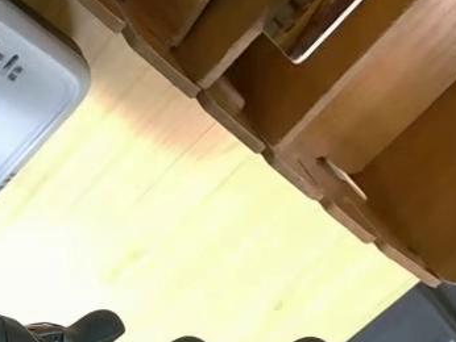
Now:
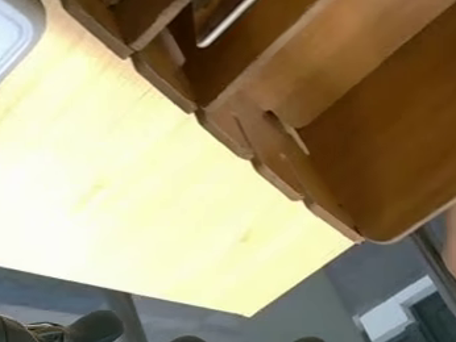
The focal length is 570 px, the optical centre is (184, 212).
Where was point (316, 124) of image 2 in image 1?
[369, 170]
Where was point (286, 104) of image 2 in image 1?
[338, 151]
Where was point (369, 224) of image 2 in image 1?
[443, 266]
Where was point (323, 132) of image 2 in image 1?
[375, 176]
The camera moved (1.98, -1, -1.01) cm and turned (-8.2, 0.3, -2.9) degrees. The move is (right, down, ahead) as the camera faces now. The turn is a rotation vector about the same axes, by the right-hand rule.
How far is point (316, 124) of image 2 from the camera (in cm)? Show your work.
Match in image 1: (369, 170)
Lens distortion: small
Without the rotation = (369, 170) rotated by (8.2, -0.3, 2.9) degrees = (373, 96)
Parallax in x = 373 - 316 = 57 px
Pixels from centre = 373 - 184 = 189 px
Depth = (focal length × move right - pixels from centre × move ahead) / parallax = (570 × 1.98 - 189 × (-1.01)) / 57 = (1128.6 - (-190.89)) / 57 = 1319.49 / 57 = 23.1 cm
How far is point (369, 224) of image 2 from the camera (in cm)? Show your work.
Match in image 1: (443, 266)
Lens distortion: small
Without the rotation = (443, 266) rotated by (8.2, -0.3, 2.9) degrees = (437, 197)
Parallax in x = 437 - 369 = 68 px
Pixels from centre = 437 - 184 = 253 px
Depth = (focal length × move right - pixels from centre × move ahead) / parallax = (570 × 1.98 - 253 × (-1.01)) / 68 = (1128.6 - (-255.53)) / 68 = 1384.13 / 68 = 20.4 cm
